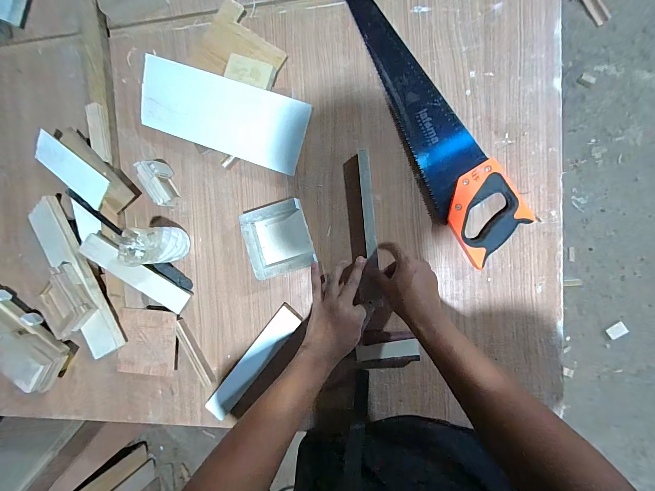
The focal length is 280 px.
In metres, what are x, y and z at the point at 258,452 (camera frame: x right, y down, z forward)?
(-0.078, 0.232, 0.315)

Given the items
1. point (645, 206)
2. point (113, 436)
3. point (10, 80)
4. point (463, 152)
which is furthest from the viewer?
point (113, 436)

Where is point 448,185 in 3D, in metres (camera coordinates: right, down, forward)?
(0.200, -0.099, 0.465)

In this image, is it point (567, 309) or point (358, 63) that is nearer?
point (358, 63)

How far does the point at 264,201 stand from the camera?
53.4 centimetres

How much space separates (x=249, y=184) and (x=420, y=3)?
1.403 ft

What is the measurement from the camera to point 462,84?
471 mm

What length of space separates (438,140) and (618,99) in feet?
3.935

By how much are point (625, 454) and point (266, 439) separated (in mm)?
1621

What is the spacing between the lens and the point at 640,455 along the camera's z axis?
1122mm

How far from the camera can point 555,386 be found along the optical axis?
470mm

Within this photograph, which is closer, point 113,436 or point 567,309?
point 567,309

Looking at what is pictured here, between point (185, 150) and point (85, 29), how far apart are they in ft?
1.004

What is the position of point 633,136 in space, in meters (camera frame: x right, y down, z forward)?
(1.193, -0.425, 1.099)

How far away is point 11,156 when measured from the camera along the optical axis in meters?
0.592

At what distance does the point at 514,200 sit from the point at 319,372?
1.314 ft

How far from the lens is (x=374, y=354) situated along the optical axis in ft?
1.612

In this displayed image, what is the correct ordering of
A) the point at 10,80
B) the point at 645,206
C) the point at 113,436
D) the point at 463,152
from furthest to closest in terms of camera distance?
the point at 113,436 → the point at 645,206 → the point at 10,80 → the point at 463,152

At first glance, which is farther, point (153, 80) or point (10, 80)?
point (10, 80)

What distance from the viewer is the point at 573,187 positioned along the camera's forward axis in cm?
113.7

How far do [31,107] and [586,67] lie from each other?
1.775m

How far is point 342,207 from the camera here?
0.508 meters

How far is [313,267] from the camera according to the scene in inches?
18.53
